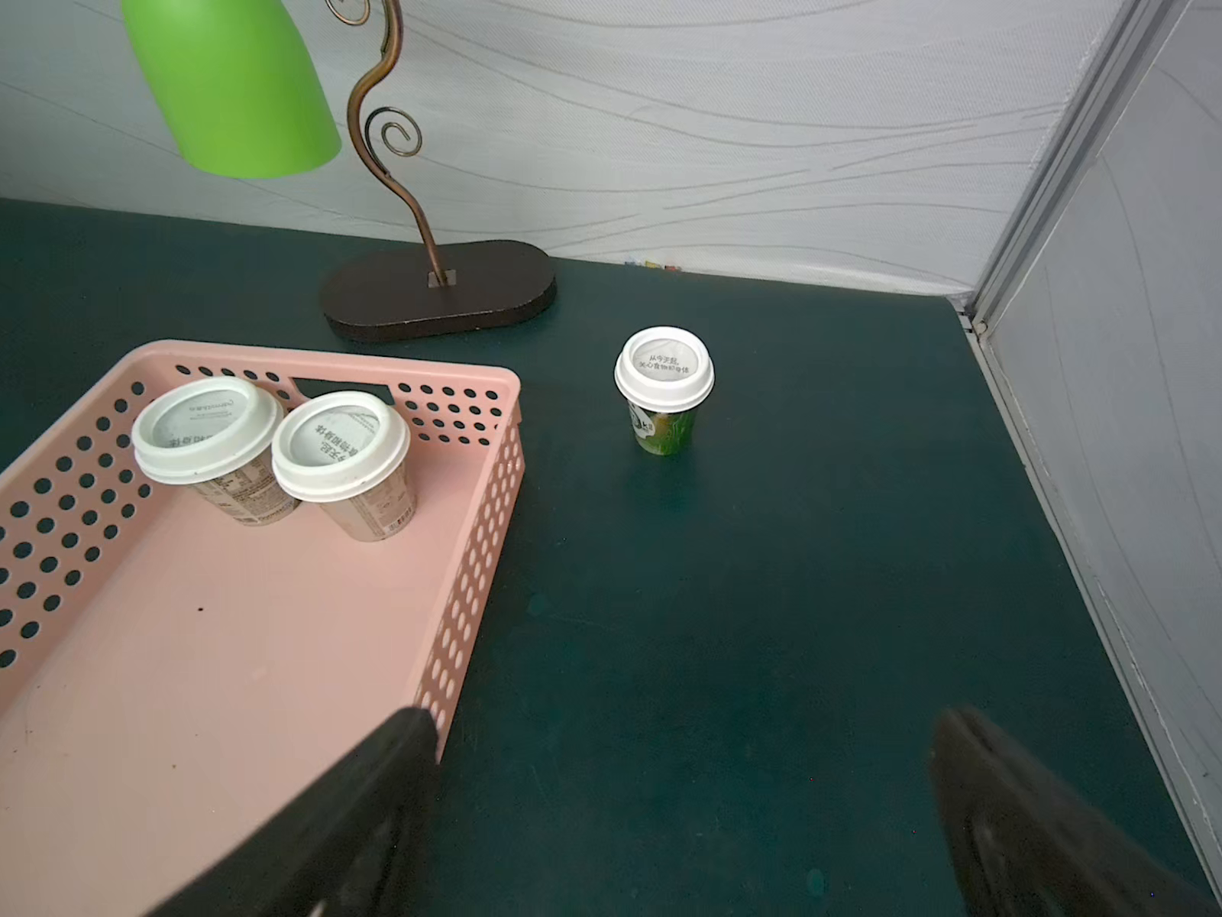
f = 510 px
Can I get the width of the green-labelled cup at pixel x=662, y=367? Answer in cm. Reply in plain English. The estimated width of the green-labelled cup at pixel x=662, y=367 is 6.4 centimetres.
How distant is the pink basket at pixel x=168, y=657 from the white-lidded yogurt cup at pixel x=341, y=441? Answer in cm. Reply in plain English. The white-lidded yogurt cup at pixel x=341, y=441 and the pink basket at pixel x=168, y=657 are 15.0 centimetres apart.
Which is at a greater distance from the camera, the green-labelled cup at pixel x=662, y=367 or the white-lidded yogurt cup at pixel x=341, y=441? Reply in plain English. Looking at the green-labelled cup at pixel x=662, y=367 and the white-lidded yogurt cup at pixel x=341, y=441, the one further back is the green-labelled cup.
